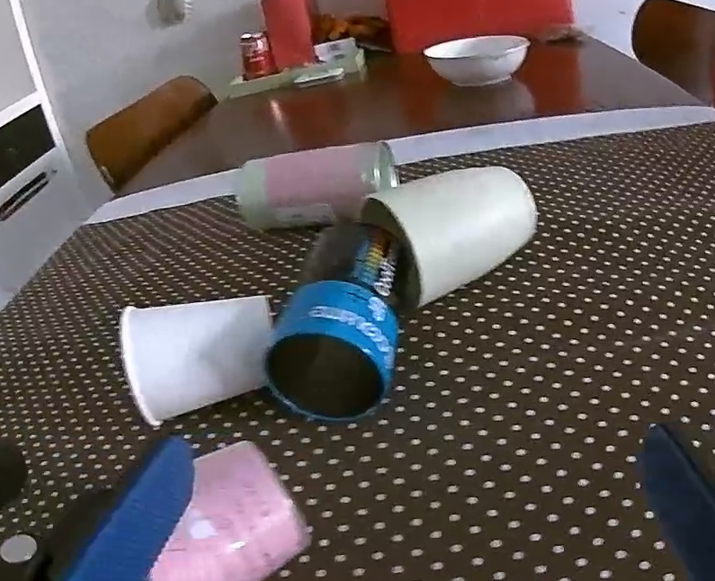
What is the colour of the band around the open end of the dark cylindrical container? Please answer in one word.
Blue
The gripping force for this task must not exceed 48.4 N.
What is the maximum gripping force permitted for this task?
The maximum permitted gripping force is 48.4 N.
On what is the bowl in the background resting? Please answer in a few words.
On the brown table
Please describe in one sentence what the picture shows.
Several cups and cylindrical containers lie on their sides on a dark cloth with pale dots, with a brown table holding a bowl and other items in the background.
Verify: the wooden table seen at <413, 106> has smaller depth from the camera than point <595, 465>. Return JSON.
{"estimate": false}
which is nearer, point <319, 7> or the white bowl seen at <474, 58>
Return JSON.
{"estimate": "white bowl seen at <474, 58>"}
